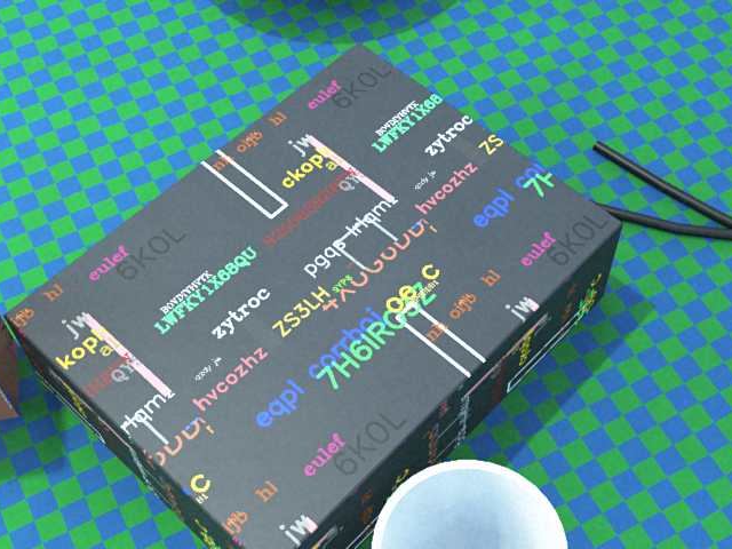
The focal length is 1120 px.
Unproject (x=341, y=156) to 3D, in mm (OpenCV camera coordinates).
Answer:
(-11, -55, 520)

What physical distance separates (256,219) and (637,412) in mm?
195

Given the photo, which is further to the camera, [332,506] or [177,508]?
[177,508]

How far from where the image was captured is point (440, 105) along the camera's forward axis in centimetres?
53.5

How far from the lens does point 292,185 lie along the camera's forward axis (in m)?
0.512

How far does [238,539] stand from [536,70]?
0.333 m

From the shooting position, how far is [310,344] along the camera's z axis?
1.530 ft

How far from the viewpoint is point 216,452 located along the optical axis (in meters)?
0.442

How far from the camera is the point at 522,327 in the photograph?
473mm

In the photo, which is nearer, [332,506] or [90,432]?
[332,506]

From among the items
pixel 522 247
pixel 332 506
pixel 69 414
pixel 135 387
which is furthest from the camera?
pixel 69 414

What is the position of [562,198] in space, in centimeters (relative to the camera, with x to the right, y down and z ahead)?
(8.8, -3.4, 50.3)

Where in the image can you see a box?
(318,309)

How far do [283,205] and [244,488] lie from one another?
13.5 centimetres

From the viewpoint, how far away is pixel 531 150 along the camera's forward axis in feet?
1.970

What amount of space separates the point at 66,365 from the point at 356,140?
16.6 cm

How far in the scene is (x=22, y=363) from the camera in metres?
0.539

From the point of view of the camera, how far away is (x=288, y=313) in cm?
47.5
